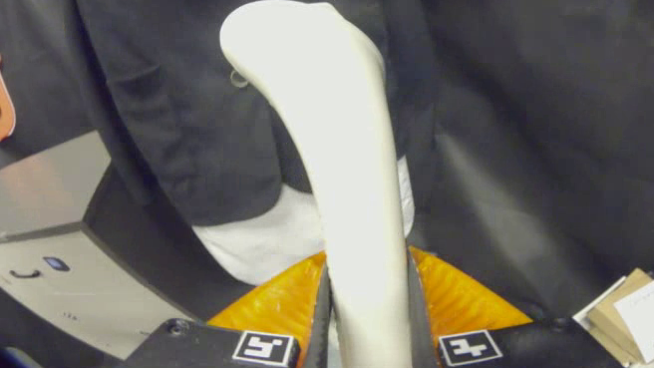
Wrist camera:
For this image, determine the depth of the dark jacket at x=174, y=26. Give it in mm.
273

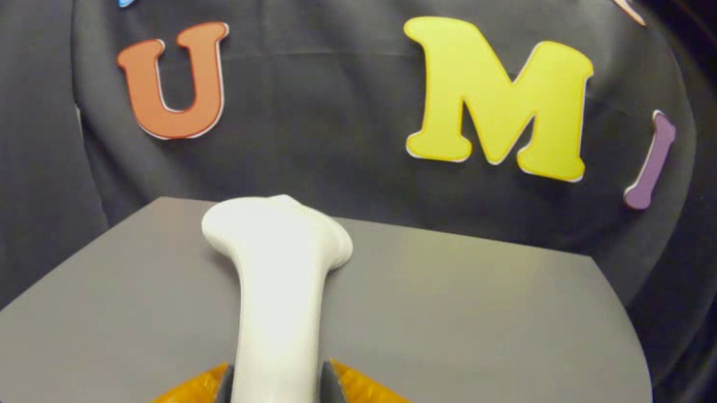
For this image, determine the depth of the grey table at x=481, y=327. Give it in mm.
176

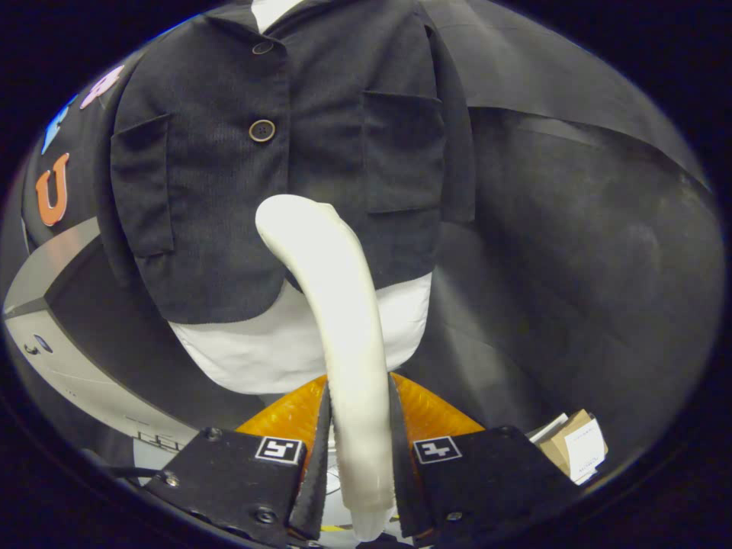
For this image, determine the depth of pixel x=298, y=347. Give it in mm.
260

